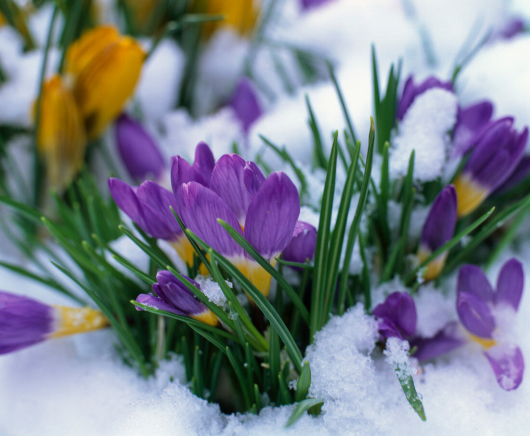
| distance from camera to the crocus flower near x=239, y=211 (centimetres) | 17.3 |
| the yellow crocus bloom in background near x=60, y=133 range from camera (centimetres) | 26.5 |
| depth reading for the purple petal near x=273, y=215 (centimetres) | 15.9 |
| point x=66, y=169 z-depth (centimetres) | 27.9 |
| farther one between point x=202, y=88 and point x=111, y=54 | point x=202, y=88 |
